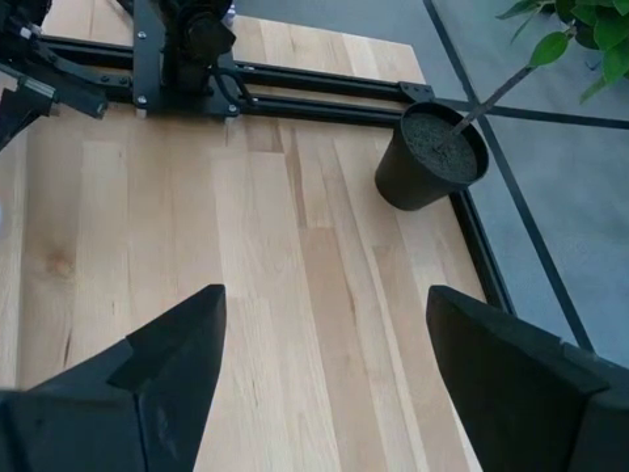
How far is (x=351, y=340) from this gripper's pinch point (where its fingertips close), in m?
0.371

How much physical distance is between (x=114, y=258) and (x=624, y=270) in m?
2.423

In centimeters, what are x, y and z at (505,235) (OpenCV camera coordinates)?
(85.5, -0.4, 193.5)

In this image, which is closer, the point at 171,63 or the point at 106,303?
the point at 106,303

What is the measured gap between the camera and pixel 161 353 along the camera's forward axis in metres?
0.067

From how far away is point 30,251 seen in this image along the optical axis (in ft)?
1.253

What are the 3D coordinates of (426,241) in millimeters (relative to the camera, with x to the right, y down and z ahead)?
(149, 8, 573)

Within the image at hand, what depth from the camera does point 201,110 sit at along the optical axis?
50.3 centimetres

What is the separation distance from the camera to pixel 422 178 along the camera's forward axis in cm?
50.5

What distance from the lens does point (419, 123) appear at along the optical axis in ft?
1.752

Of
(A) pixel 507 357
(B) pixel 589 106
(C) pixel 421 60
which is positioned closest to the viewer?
(A) pixel 507 357

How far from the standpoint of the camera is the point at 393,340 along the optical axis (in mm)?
485

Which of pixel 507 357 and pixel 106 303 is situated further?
pixel 106 303

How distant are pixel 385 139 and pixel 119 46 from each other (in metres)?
0.384

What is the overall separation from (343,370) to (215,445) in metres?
0.150

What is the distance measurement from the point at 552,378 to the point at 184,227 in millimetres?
428

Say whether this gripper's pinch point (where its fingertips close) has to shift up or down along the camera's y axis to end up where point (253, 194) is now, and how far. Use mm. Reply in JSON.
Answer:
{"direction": "up", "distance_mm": 68}

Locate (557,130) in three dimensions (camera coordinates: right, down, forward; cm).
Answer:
(140.9, -61.5, 250.5)

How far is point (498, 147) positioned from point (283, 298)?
210.2 cm

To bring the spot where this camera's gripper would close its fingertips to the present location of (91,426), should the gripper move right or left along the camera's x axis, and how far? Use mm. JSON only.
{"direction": "left", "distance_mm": 30}

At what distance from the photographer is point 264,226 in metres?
0.491

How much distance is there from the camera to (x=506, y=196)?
2.071 m

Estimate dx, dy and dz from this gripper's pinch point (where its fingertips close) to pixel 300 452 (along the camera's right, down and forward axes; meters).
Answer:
(-0.017, 0.186, 0.283)

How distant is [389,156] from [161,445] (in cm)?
50.4

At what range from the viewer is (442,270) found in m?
0.560

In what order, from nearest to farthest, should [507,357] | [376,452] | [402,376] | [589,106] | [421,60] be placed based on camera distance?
1. [507,357]
2. [376,452]
3. [402,376]
4. [421,60]
5. [589,106]
